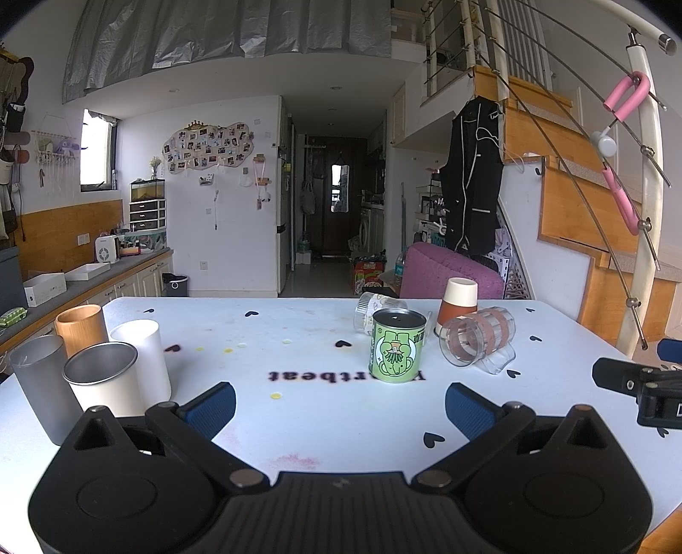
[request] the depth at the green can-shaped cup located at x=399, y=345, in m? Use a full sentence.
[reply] The green can-shaped cup located at x=399, y=345 sits 0.40 m from the camera.
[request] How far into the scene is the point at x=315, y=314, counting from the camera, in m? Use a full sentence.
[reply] In this image, the depth of the point at x=315, y=314 is roughly 0.65 m.
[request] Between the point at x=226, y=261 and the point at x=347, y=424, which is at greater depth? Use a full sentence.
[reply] Between the point at x=226, y=261 and the point at x=347, y=424, the one lying at greater depth is the point at x=226, y=261.
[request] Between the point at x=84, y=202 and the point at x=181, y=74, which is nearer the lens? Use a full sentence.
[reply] Looking at the point at x=181, y=74 and the point at x=84, y=202, what sits nearer the lens is the point at x=181, y=74.
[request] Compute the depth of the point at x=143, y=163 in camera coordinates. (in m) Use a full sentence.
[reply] The estimated depth of the point at x=143, y=163 from the camera is 2.45 m.
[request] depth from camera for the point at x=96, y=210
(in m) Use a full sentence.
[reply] Looking through the camera, the point at x=96, y=210 is about 2.16 m away.
